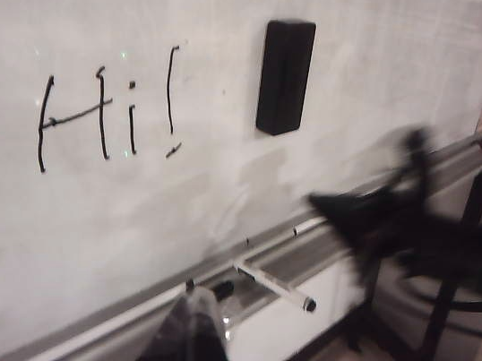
Right now, the marker at (279, 285) is 431 millimetres from the gripper tips.
The left/right displacement of the black eraser at (285, 77) relative to the tool tip is 66 millimetres right.
The camera is separated from the black eraser at (285, 77) by 429 millimetres.
